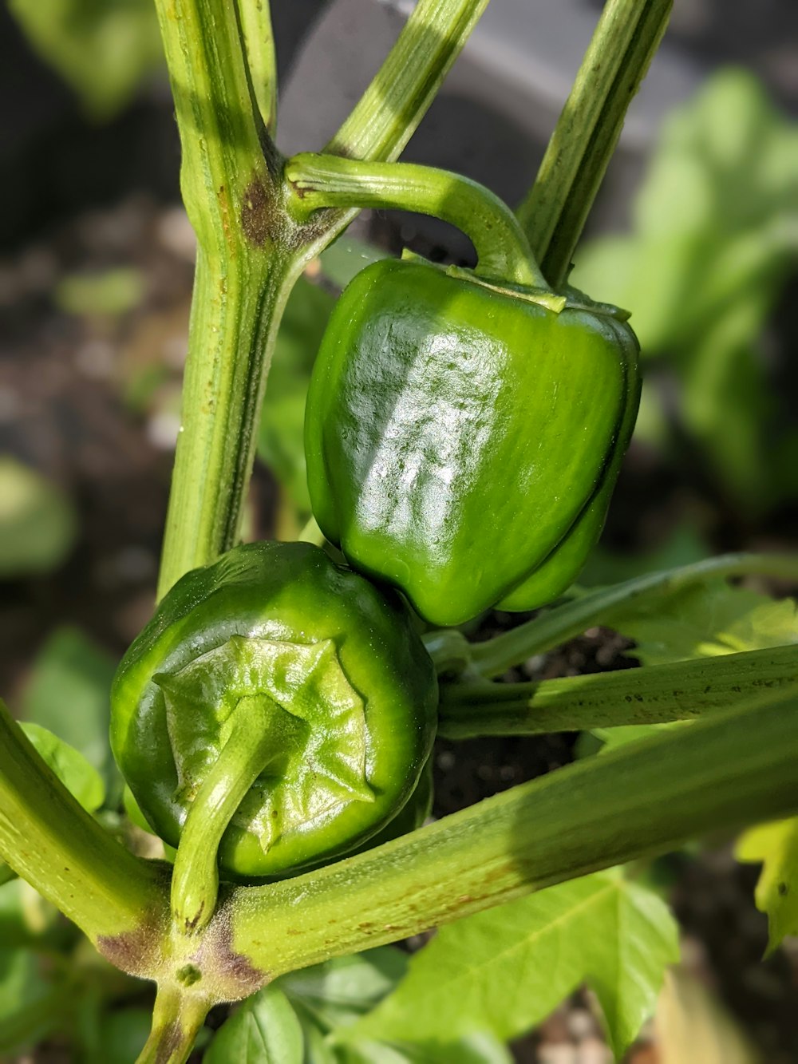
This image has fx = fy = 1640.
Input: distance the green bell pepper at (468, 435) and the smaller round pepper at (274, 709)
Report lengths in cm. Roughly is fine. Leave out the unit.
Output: 6
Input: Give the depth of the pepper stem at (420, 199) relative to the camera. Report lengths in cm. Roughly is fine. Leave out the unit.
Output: 31
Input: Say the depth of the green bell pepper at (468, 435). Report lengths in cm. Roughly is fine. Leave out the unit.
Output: 32
